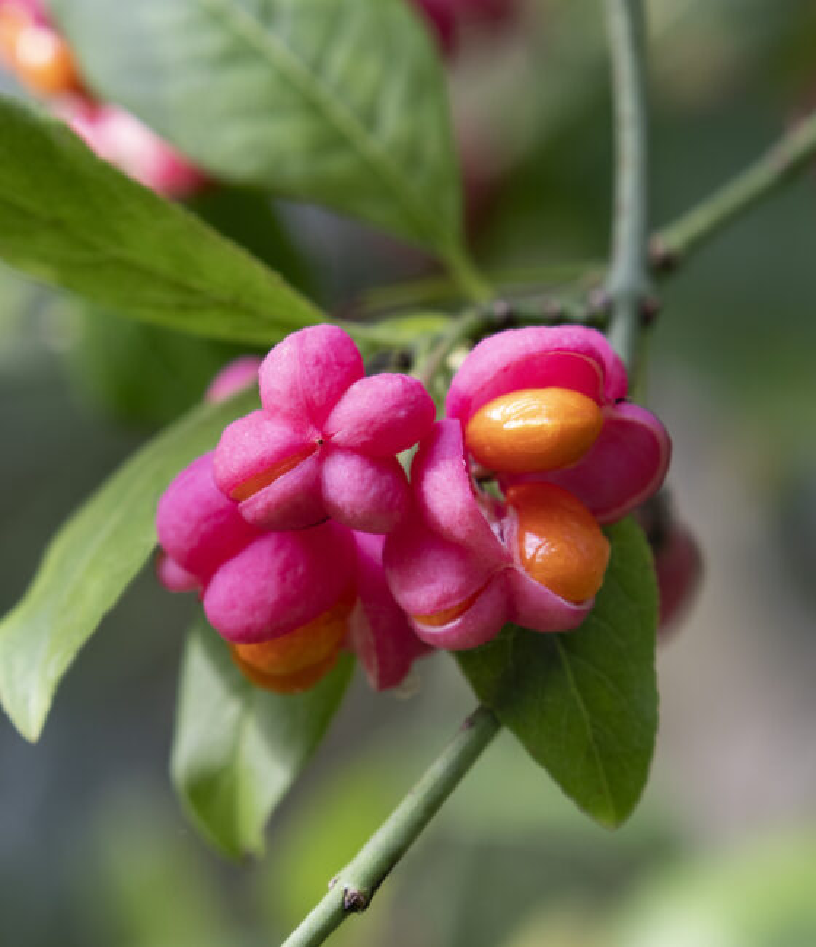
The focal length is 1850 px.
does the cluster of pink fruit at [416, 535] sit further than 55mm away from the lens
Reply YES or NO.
YES
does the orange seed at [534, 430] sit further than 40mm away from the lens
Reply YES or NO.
YES
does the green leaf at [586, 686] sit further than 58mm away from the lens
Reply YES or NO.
YES
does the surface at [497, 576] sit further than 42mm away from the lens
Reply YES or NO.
YES
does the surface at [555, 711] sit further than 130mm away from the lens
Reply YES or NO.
NO
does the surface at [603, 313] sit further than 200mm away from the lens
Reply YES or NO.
NO
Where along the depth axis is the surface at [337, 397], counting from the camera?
Maybe 97mm.
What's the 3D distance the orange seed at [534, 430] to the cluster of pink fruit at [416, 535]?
8mm
